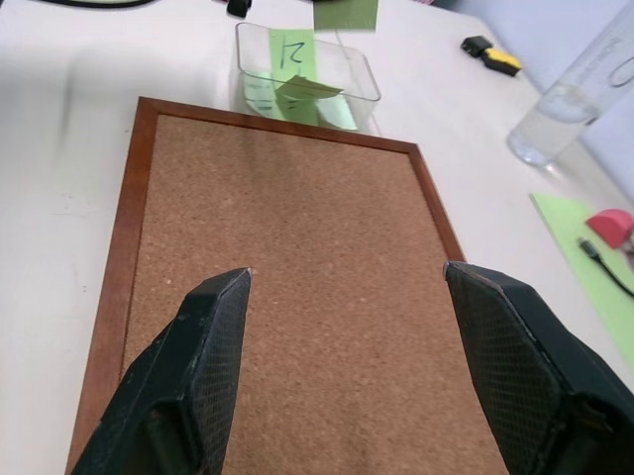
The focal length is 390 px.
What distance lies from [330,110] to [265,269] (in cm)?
22.0

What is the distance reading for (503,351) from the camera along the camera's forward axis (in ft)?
0.238

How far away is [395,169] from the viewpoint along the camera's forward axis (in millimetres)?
402

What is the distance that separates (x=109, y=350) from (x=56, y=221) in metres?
0.103

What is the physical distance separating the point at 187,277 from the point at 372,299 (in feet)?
0.439

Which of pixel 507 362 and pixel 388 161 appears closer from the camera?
pixel 507 362

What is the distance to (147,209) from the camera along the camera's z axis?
272 millimetres

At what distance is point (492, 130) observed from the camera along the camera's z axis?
55.1cm

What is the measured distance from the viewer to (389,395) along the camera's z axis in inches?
10.00

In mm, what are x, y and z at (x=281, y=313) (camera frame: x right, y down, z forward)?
(-21, 50, 262)

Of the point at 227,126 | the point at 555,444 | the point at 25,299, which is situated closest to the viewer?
the point at 555,444

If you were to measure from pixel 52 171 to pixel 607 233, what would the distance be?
57.9 centimetres

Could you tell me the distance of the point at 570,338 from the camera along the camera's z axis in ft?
0.213

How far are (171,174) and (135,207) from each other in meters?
0.042

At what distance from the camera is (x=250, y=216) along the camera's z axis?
298 millimetres

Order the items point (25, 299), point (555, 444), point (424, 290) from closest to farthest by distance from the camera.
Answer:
point (555, 444) < point (25, 299) < point (424, 290)

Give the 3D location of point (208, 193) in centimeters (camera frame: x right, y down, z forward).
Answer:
(-7.9, -3.4, 29.8)

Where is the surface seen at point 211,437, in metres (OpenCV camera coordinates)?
(-0.018, 0.035, 0.068)

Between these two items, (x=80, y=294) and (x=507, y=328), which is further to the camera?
(x=80, y=294)

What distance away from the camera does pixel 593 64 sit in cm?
44.3

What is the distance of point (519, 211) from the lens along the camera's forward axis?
0.451m

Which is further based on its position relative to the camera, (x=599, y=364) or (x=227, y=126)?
(x=227, y=126)

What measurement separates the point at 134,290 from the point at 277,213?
4.77 inches
